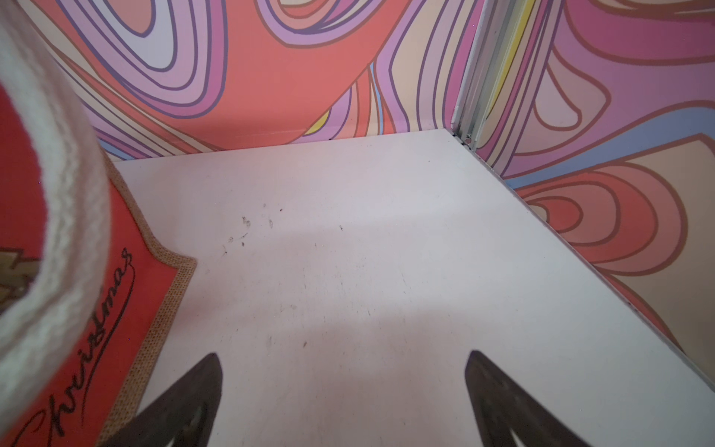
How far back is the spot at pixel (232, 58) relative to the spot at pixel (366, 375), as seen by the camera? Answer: 7.0in
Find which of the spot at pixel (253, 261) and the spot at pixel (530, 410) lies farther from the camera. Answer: the spot at pixel (253, 261)
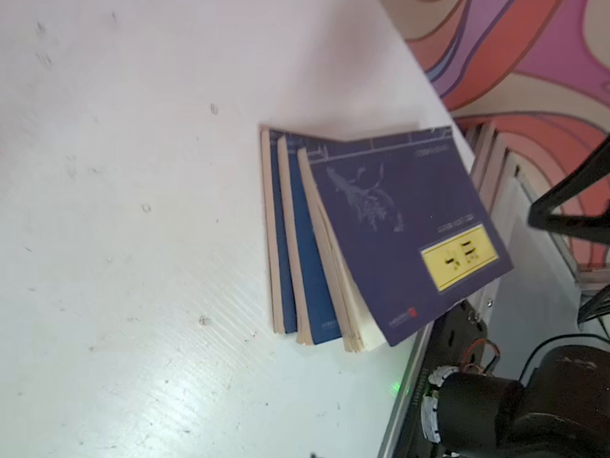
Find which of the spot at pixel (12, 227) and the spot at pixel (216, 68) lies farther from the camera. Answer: the spot at pixel (216, 68)
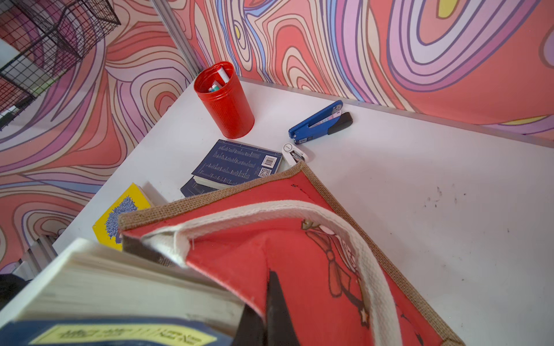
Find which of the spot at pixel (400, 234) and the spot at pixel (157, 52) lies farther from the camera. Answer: the spot at pixel (157, 52)
